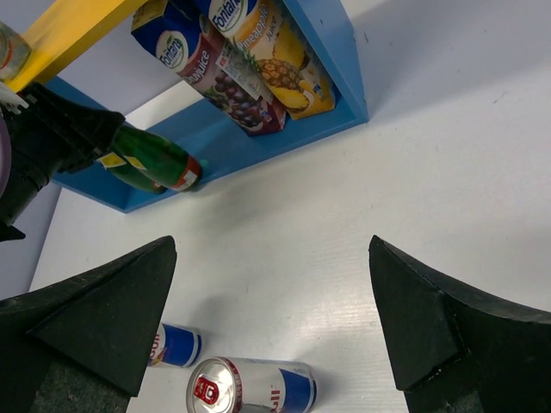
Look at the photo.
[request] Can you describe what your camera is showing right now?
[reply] Between two dark gripper fingers I see a white surface with cans lying on it, and beyond them a blue and yellow shelf unit holding juice cartons and green bottles.
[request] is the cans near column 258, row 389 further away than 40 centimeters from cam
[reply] No
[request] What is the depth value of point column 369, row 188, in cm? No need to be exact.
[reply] 41 centimeters
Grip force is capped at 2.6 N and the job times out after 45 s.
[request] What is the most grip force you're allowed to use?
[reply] My grip force is capped at 2.6 N.
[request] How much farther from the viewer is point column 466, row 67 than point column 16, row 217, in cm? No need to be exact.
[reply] 6 centimeters
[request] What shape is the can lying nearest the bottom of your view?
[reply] A cylinder.
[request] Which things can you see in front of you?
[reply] I can see drink cans, juice cartons, green bottles, a blue and yellow shelf, a white surface and my gripper fingers.
